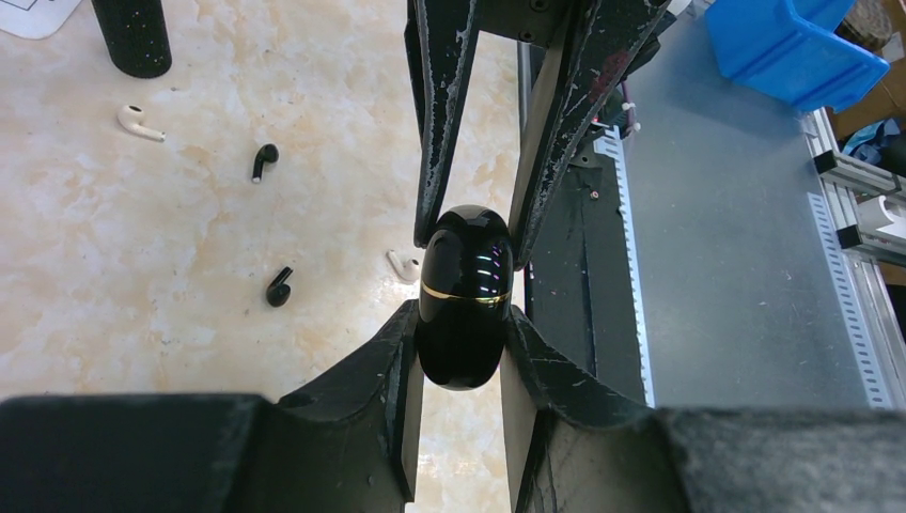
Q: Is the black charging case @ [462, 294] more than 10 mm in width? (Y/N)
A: Y.
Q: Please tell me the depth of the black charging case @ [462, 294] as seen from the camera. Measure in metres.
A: 0.112
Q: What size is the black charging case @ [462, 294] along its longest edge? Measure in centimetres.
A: 4.9
